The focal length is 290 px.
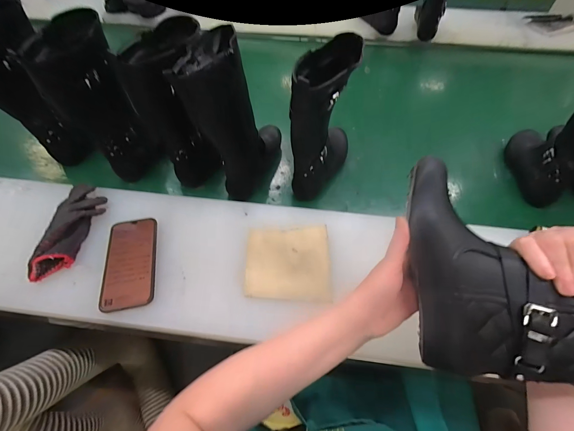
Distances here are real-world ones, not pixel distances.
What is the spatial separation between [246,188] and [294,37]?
31.01 inches

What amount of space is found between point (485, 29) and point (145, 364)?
1740 mm

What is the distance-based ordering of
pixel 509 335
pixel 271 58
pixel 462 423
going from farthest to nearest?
pixel 271 58
pixel 462 423
pixel 509 335

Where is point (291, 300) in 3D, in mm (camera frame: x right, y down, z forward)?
(7, 131, 438)

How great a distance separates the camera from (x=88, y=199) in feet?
1.75

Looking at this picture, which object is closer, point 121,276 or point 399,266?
point 399,266

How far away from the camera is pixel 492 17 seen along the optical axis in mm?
1087

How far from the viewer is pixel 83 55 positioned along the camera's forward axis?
0.44 meters

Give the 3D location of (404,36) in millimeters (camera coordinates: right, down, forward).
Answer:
(446, -680, 1089)

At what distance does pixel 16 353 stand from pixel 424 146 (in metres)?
1.22

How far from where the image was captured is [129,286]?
17.32 inches

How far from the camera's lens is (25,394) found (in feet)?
1.73

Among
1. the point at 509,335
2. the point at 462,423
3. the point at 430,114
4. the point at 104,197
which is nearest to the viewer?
the point at 509,335

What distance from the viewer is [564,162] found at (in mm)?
551

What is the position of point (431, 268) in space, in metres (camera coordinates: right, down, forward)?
(0.144, 0.053, 0.285)

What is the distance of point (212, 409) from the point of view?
28.3 centimetres

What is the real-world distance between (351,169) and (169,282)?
47.0 centimetres

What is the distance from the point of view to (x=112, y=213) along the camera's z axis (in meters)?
0.54

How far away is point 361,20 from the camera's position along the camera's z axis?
105.7cm

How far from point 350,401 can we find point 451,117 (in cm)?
77.8

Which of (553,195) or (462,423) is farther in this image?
(553,195)

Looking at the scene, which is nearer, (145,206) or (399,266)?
(399,266)

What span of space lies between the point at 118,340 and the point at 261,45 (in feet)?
3.78
